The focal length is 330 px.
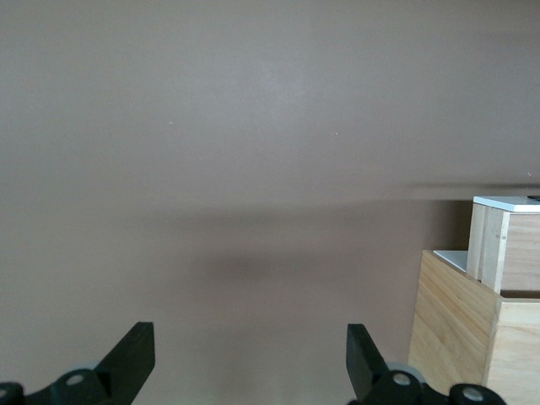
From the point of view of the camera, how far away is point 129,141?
539mm

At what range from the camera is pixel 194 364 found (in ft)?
2.082

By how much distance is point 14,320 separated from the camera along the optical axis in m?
0.601

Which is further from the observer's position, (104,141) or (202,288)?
(202,288)

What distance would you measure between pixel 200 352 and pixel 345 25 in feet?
2.074

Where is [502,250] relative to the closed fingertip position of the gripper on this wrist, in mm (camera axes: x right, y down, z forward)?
(311, -5, 260)

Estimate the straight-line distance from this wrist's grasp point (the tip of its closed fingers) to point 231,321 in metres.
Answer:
0.483

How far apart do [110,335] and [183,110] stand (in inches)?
17.34

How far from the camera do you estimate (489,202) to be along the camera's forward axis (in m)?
0.445

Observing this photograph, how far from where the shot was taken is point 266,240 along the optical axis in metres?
0.585

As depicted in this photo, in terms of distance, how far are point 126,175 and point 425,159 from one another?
1.687ft

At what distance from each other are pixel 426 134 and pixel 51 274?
70.5cm

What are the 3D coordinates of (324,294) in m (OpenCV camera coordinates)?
(0.097, 0.164, 0.610)

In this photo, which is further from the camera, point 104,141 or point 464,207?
point 464,207

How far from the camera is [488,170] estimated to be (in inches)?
22.54

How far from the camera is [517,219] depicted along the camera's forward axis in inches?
18.33

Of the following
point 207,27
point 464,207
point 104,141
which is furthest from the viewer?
point 464,207

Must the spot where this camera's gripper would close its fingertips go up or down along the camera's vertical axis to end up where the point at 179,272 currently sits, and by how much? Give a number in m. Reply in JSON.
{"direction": "down", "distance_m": 0.057}

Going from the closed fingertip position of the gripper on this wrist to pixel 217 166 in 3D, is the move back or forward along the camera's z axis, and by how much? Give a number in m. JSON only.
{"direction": "forward", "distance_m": 0.390}

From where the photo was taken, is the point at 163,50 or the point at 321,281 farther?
the point at 321,281

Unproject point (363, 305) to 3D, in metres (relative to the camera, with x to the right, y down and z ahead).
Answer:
(0.172, 0.188, 0.619)

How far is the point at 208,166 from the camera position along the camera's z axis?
55.3cm

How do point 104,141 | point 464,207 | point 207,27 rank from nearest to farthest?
point 207,27 < point 104,141 < point 464,207

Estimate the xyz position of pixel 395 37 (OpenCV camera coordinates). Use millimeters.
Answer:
(196, -270, 519)

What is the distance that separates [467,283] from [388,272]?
0.489 feet

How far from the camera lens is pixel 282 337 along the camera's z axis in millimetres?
627

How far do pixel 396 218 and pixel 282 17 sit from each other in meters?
0.388
